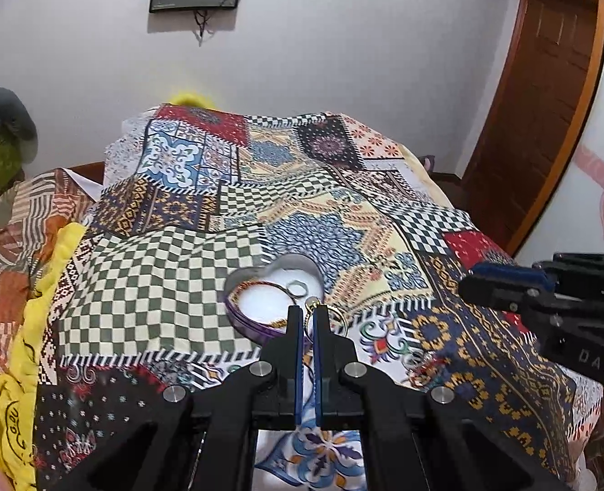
Next: the surface at (x=435, y=384) or the surface at (x=324, y=246), which is closer to the camera? Answer: The surface at (x=435, y=384)
The surface at (x=314, y=132) or the surface at (x=181, y=275): which one is farther away from the camera? Answer: The surface at (x=314, y=132)
Estimate depth: the surface at (x=90, y=365). Give it in cm. Answer: 19.8 cm
Of the surface at (x=297, y=179) and the surface at (x=452, y=81), which sits deeper in the scene? Answer: The surface at (x=452, y=81)
What distance separates the surface at (x=435, y=384) from the surface at (x=90, y=365) (cm)? Answer: 31.9 cm
I'd like to know the distance between the surface at (x=452, y=81) and the surface at (x=324, y=246). Give it in cm. Answer: 186.8 cm
